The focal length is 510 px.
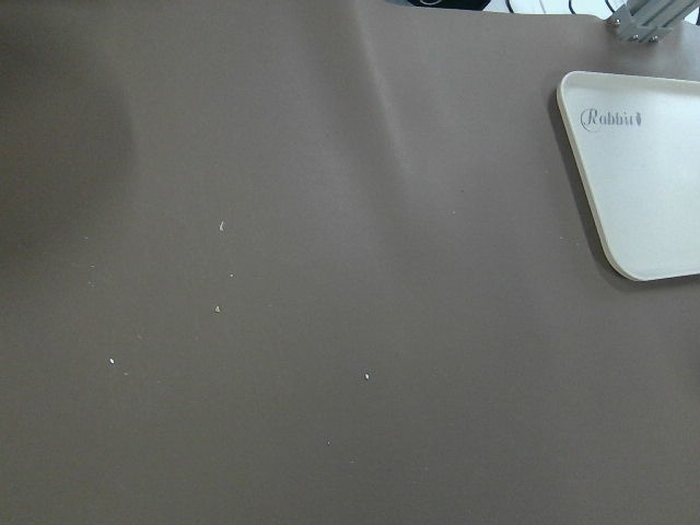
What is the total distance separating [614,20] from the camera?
56.9 cm

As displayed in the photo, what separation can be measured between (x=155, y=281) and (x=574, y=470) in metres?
0.340

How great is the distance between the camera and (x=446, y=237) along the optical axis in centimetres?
41.8

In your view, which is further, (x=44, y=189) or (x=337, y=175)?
(x=337, y=175)

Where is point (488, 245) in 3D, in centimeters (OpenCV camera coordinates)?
(11.6, -1.7, 42.9)

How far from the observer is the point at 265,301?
1.158 feet

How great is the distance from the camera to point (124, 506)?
0.290m

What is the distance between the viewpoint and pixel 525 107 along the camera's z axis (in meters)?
0.493

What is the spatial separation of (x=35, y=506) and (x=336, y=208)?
0.266m

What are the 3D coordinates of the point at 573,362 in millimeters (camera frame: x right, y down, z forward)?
(185, 81, 422)

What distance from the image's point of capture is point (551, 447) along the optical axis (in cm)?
39.1

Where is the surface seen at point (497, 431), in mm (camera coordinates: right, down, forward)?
(110, 124, 380)

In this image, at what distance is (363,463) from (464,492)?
78 millimetres

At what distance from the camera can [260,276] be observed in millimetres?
357

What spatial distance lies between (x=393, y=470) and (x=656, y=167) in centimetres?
41.9

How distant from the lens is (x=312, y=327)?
358mm

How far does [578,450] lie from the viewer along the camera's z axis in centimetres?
39.8

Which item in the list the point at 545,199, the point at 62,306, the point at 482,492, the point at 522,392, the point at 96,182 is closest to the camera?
the point at 62,306

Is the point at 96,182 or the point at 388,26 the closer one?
the point at 96,182

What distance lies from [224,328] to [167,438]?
7.5cm

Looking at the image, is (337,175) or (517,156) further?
(517,156)

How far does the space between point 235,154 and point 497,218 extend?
225 mm

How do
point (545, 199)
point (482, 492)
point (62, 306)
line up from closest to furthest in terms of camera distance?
point (62, 306), point (482, 492), point (545, 199)
